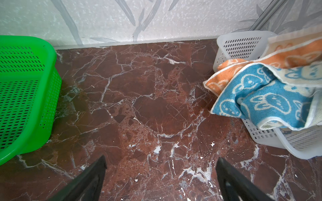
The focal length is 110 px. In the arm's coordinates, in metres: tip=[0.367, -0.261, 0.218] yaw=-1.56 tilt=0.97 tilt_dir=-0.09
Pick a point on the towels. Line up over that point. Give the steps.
Towels: pixel (261, 97)
Where the gripper would land: (146, 165)
Error right in the picture ≈ 0.224 m
Error up in the picture ≈ 0.116 m
Picture right, in the arm's axes = (cos(yaw), sin(yaw)) = (cos(-1.56), sin(-1.56)) = (0.011, -1.000)
Picture up, in the arm's axes = (-sin(yaw), cos(yaw)) = (1.000, 0.011)
Move = error right * picture right + error up * picture up = 0.224 * (0.011, -1.000) + 0.116 * (1.000, 0.011) = (0.118, -0.223) m
Target = tip + move = (0.367, -0.261) + (0.118, -0.223) = (0.485, -0.484) m
Distance to move = sqrt(0.118^2 + (-0.223)^2) = 0.252 m
Lined up to begin with (within 0.02 m)? 0.252 >= 0.02, so no
